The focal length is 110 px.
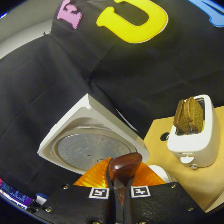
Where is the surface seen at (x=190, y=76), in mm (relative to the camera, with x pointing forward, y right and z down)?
(318, 293, -151)

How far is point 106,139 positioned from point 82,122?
5.5 centimetres

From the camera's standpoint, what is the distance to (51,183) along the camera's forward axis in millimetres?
696

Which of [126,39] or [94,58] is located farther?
[94,58]

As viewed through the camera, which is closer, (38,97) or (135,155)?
(135,155)

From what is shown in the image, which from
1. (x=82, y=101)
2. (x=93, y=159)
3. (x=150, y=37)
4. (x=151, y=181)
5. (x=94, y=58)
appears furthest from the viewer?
(x=94, y=58)

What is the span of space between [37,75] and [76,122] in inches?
36.55

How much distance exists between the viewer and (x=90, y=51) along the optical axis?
0.541 m

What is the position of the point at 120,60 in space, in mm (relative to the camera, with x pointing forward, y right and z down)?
(476, 40, -282)

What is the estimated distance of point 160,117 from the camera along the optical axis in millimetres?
566

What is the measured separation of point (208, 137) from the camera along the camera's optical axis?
0.538 ft

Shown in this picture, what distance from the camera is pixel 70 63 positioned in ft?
2.252

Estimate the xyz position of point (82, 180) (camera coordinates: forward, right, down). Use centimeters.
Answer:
(8.1, -2.8, 7.1)

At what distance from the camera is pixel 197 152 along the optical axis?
0.570 feet

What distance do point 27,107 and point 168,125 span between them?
39.22 inches

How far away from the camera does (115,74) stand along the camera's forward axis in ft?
1.883

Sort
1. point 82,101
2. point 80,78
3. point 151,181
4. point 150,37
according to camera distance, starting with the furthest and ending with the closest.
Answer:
point 80,78
point 150,37
point 82,101
point 151,181

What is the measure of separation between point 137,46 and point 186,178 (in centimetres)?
58.7

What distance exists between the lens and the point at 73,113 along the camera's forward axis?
0.156 metres

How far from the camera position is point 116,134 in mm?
183

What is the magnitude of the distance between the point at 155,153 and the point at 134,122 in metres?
0.334

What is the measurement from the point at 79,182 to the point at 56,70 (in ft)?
3.043

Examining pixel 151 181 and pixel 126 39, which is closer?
pixel 151 181
